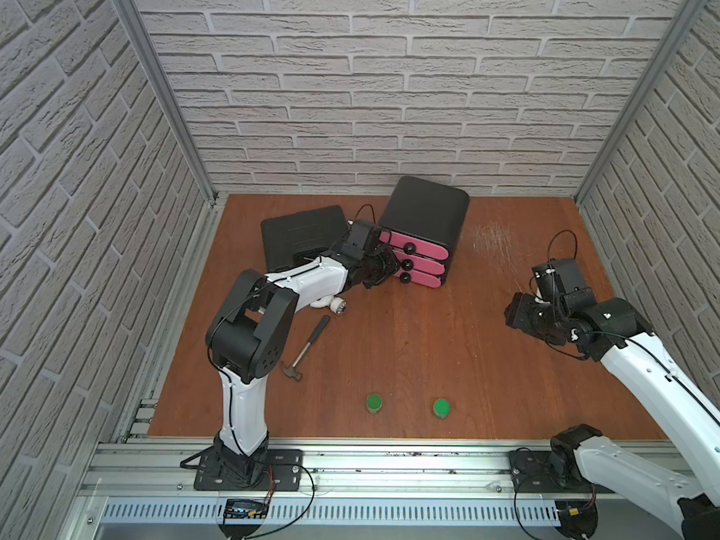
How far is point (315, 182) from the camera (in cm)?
123.4
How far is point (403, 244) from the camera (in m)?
0.921
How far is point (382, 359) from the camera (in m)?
0.904
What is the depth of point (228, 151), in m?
1.141
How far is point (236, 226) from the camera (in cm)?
115.2
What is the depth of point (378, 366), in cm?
89.0
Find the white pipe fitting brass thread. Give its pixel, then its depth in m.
(338, 304), 0.948 m
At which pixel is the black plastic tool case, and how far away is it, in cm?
(294, 232), 107.0 cm
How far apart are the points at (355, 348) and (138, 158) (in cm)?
66.9
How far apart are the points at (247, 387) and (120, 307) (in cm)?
47.4
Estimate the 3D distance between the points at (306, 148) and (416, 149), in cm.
32.2
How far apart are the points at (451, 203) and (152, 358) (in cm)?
83.6
